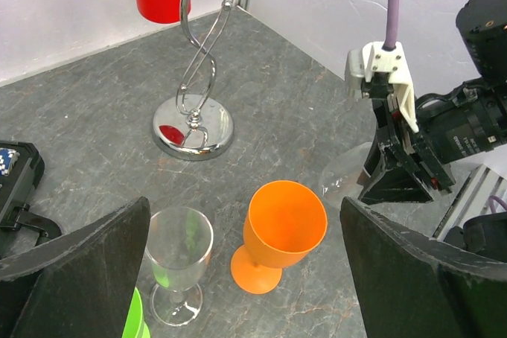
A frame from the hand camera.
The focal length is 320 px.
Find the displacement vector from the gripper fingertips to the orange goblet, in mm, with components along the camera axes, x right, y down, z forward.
(44, 42, 233)
